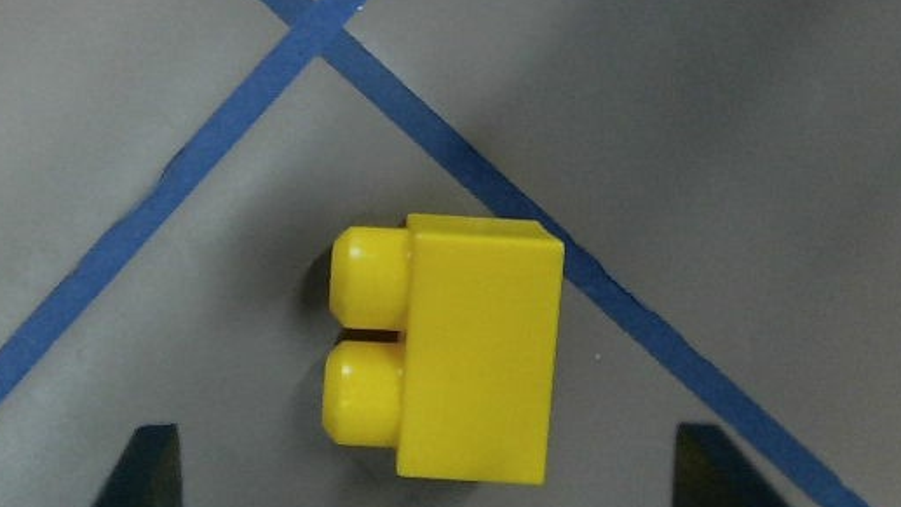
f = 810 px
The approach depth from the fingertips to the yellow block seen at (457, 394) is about 31 mm.
